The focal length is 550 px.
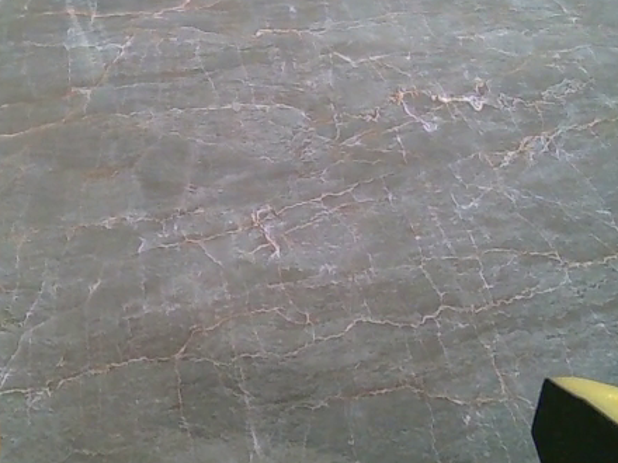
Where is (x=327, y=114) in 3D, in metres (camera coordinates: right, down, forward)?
(0.008, -0.050, 0.236)

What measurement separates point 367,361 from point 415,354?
0.048 ft

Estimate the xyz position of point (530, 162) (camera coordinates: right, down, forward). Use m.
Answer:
(0.085, -0.027, 0.220)

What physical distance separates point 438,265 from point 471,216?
2.5 cm

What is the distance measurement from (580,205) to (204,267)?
13.7 cm

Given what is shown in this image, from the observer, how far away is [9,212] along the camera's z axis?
0.204 metres

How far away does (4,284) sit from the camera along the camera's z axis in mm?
186

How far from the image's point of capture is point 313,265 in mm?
191

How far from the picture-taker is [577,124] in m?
0.232

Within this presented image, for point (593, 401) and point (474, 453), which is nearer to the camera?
point (593, 401)

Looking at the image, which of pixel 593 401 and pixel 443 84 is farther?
pixel 443 84

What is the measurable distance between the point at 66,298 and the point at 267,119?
109 millimetres

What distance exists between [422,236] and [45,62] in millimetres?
200

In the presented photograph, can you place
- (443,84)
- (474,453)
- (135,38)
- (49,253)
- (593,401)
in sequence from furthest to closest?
1. (135,38)
2. (443,84)
3. (49,253)
4. (474,453)
5. (593,401)

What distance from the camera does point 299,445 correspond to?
157 mm

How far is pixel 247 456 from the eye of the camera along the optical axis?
0.508ft

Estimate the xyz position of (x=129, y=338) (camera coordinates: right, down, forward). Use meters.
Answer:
(-0.058, 0.035, 0.175)

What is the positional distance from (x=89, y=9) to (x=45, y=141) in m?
0.102

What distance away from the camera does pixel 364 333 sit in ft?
0.582

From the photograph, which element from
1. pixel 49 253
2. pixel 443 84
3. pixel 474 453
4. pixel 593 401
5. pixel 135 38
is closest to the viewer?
pixel 593 401

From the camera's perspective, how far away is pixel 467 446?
15.8 cm

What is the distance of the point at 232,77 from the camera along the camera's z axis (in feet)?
0.823

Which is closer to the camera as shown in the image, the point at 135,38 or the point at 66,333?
the point at 66,333
